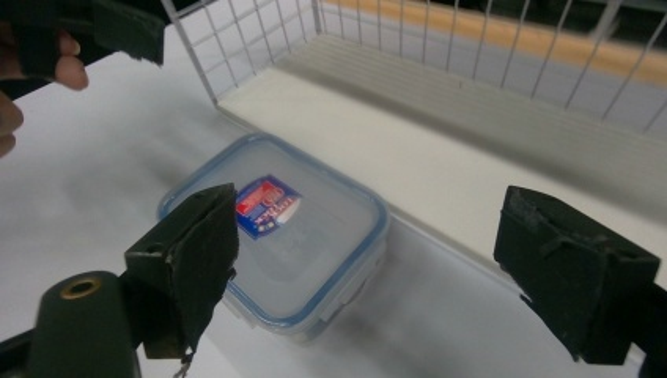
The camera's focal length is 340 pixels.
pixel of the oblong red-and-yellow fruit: not found
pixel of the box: (291, 237)
